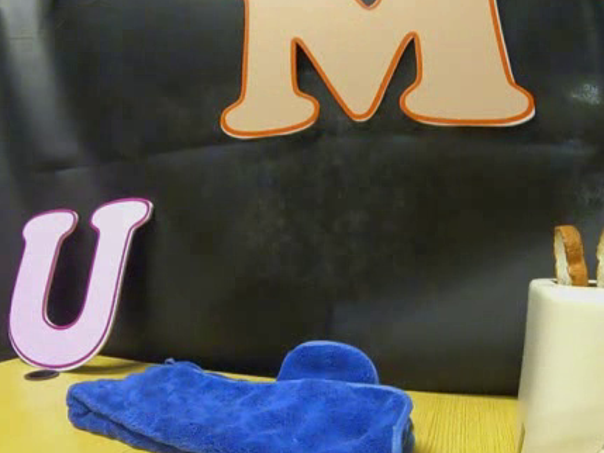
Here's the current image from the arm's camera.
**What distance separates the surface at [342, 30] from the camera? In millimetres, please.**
around 546 mm

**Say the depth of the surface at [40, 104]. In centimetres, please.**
around 73.4 cm

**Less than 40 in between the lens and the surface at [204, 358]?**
yes

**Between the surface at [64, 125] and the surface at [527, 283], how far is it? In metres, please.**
around 0.776 m

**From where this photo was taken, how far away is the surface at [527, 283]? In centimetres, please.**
around 48.3 cm

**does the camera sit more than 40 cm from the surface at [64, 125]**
yes

